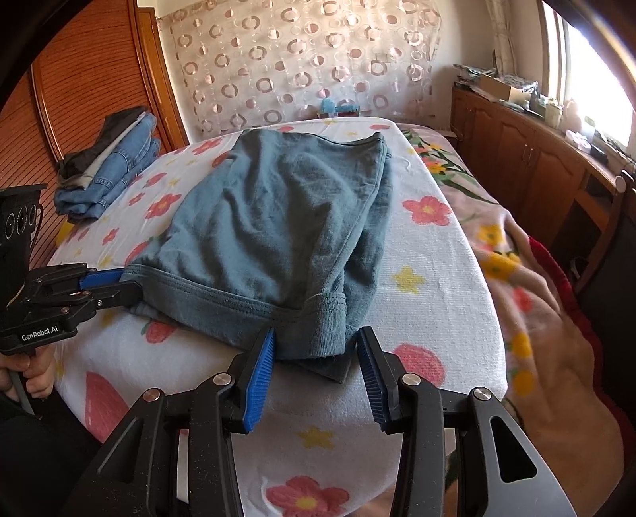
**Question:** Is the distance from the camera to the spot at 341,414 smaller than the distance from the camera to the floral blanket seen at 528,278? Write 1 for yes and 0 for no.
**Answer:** 1

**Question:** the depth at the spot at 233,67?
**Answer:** Its depth is about 1.614m.

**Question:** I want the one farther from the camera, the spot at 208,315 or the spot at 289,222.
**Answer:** Farther: the spot at 289,222

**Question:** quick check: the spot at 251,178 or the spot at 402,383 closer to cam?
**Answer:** Pretty sure it's the spot at 402,383.

